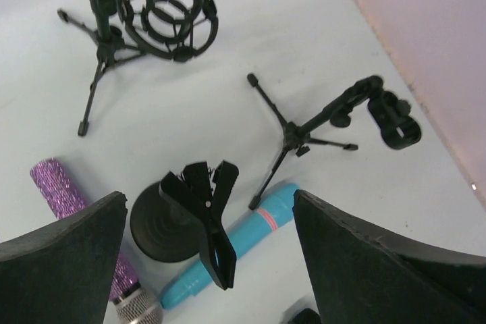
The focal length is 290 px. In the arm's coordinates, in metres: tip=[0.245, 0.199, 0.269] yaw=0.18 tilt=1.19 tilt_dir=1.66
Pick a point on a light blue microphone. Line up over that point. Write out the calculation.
Light blue microphone: pixel (272, 215)
Spot straight below the gripper: (198, 205)
Error right in the image ≈ 0.133 m
Error up in the image ≈ 0.018 m (measured parallel to the ground, though from here the point appears below the landing spot)
Image right, in the arm's axes = (cos(yaw), sin(yaw)) = (cos(0.18), sin(0.18)) = (0.984, 0.179)
Image up, in the arm's axes = (-sin(yaw), cos(yaw)) = (-0.179, 0.984)
Move = error right · image right + error up · image up = 0.133 · (0.984, 0.179) + 0.018 · (-0.179, 0.984) = (0.128, 0.042) m
New position = tip + move = (0.245, 0.199) + (0.128, 0.042) = (0.373, 0.241) m
Length of the move = √(0.128² + 0.042²) = 0.135 m
Lined up before moving (within 0.02 m)? 0.135 ≥ 0.02, so no
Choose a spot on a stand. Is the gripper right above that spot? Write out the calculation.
Stand: pixel (389, 109)
Spot straight below the gripper: (198, 205)
Error right in the image ≈ 0.185 m
Error up in the image ≈ 0.100 m
Image right, in the arm's axes = (cos(yaw), sin(yaw)) = (cos(0.18), sin(0.18)) = (0.984, 0.179)
Image up, in the arm's axes = (-sin(yaw), cos(yaw)) = (-0.179, 0.984)
Move = error right · image right + error up · image up = 0.185 · (0.984, 0.179) + 0.100 · (-0.179, 0.984) = (0.164, 0.132) m
New position = tip + move = (0.245, 0.199) + (0.164, 0.132) = (0.409, 0.331) m
Length of the move = √(0.164² + 0.132²) = 0.211 m
Lined up (within 0.02 m)? 0.211 ≥ 0.02, so no
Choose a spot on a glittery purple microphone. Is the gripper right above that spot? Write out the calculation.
Glittery purple microphone: pixel (139, 310)
Spot straight below the gripper: (198, 205)
Error right in the image ≈ -0.031 m
Error up in the image ≈ -0.089 m
Image right, in the arm's axes = (cos(yaw), sin(yaw)) = (cos(0.18), sin(0.18)) = (0.984, 0.179)
Image up, in the arm's axes = (-sin(yaw), cos(yaw)) = (-0.179, 0.984)
Move = error right · image right + error up · image up = -0.031 · (0.984, 0.179) + (-0.089) · (-0.179, 0.984) = (-0.015, -0.093) m
New position = tip + move = (0.245, 0.199) + (-0.015, -0.093) = (0.230, 0.106) m
Length of the move = √((-0.015)² + (-0.093)²) = 0.094 m
Lined up (within 0.02 m)? 0.094 ≥ 0.02, so no
